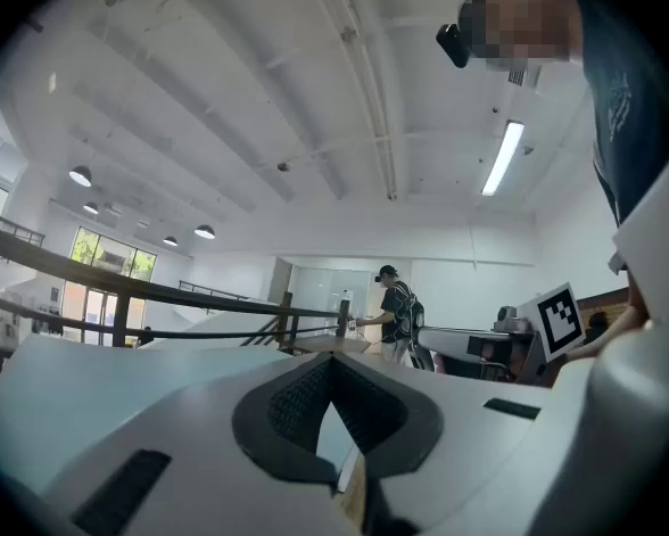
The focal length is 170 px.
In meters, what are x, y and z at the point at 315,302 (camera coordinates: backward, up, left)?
(-5.339, -1.080, 0.589)

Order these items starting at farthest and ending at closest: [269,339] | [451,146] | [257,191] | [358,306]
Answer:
[358,306] → [257,191] → [269,339] → [451,146]

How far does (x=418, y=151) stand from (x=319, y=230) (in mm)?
2405

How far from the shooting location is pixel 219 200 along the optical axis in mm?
4124

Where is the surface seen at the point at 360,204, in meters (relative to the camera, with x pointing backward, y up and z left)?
(-3.498, 1.350, -0.546)

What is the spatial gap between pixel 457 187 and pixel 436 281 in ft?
5.891

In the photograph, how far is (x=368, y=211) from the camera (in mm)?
3389

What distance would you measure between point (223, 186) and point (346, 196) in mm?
3102

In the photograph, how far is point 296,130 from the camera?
2175mm

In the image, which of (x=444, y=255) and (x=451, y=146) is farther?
(x=444, y=255)

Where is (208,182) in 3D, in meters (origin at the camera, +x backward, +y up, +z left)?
(-3.381, 2.102, 3.072)

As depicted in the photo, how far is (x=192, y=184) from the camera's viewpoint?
11.125ft

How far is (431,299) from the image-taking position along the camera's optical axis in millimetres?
2655

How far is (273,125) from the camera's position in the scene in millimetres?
2260

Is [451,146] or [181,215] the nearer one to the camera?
[451,146]

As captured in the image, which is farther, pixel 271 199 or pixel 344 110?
pixel 271 199

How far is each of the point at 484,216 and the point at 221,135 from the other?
501.0 cm

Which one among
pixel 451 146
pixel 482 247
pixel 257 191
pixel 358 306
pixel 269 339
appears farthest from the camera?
pixel 358 306

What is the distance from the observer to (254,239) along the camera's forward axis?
437.6 cm

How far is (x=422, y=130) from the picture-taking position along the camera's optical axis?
6.089ft

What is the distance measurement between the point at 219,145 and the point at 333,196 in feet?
8.717

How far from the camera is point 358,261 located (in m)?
4.504

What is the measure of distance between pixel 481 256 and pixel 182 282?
27.517ft
